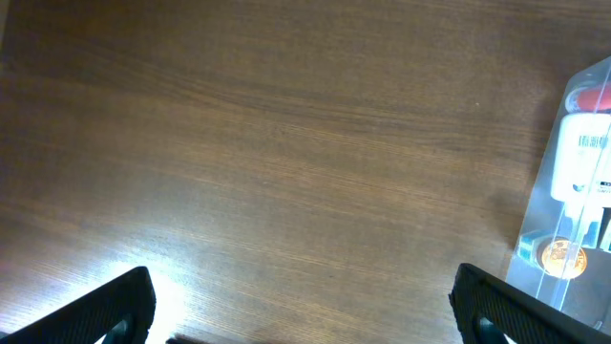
Operator: Left of the end effector or right of it, where's the container located at <542, 206>?
Robot: right
Operator: I need the approach-axis distance from the fingertips to the container located at <542, 206>. I need it in inches. Number only.
Robot: 8.8
